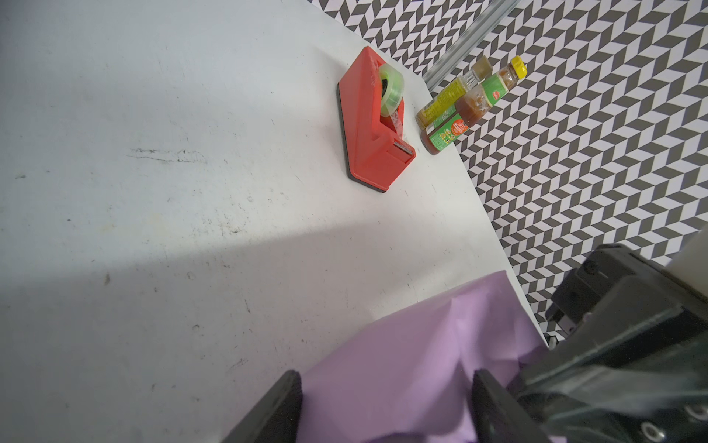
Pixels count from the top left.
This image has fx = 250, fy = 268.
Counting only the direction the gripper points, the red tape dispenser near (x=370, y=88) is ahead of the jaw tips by 27 cm.
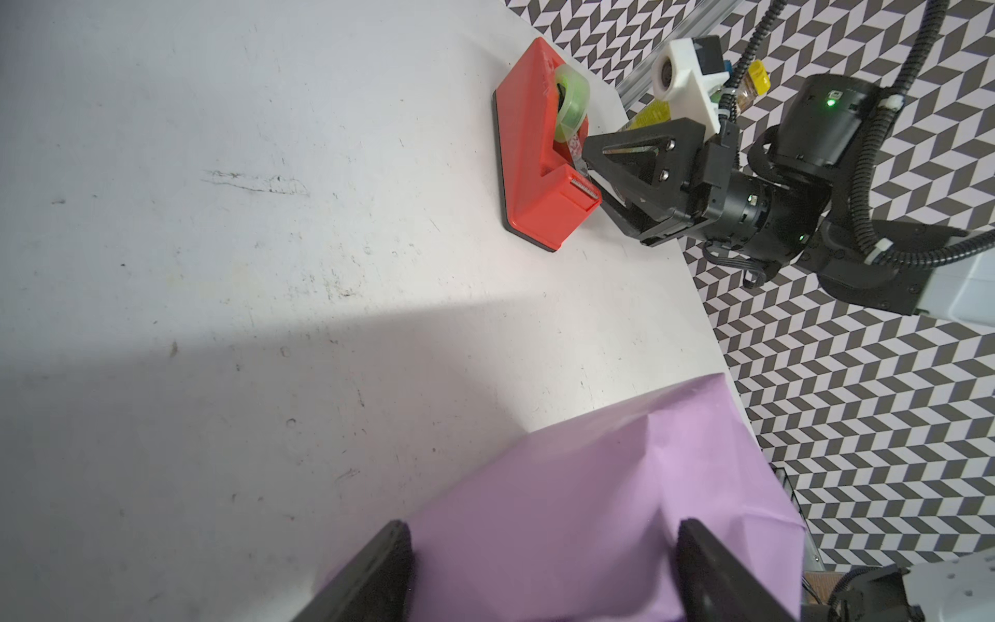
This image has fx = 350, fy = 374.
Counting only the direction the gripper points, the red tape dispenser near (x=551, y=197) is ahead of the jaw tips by 22 cm.
